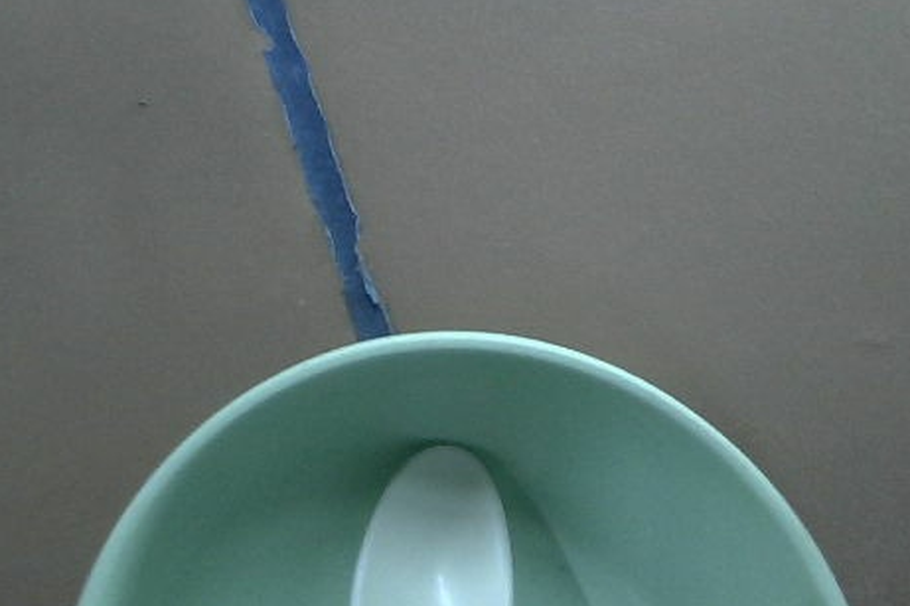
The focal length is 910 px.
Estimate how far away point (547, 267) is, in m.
0.216
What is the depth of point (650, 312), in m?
0.212
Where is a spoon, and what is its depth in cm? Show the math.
Pixel: (433, 591)
Edges: (356, 567), (510, 567)
Apparent size = 510 - 356 = 154 px
Real size ≈ 3.3 cm
Depth = focal length × real size / apparent size = 910 × 3.3 / 154 = 19.5 cm
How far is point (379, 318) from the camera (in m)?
0.217
